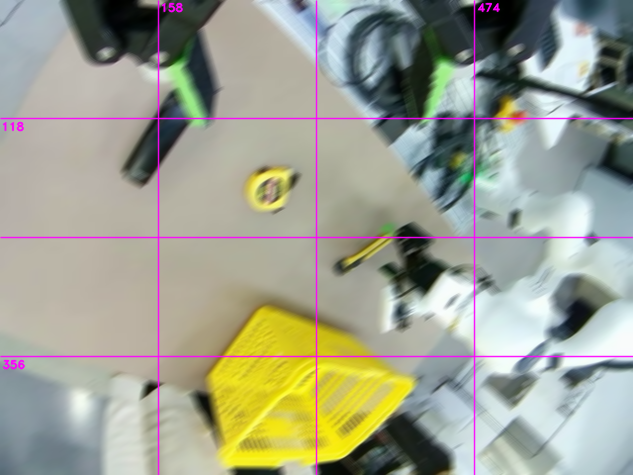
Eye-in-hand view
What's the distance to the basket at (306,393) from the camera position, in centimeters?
79.0
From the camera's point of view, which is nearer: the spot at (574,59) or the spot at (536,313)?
spot at (536,313)
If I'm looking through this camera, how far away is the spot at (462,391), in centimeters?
398.6
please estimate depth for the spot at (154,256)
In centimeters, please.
47.7
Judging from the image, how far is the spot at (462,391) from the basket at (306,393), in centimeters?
406.9
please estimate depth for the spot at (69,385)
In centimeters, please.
144.8
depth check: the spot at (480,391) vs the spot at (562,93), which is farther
spot at (480,391)
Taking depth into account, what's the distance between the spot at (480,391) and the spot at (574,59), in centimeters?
402.6
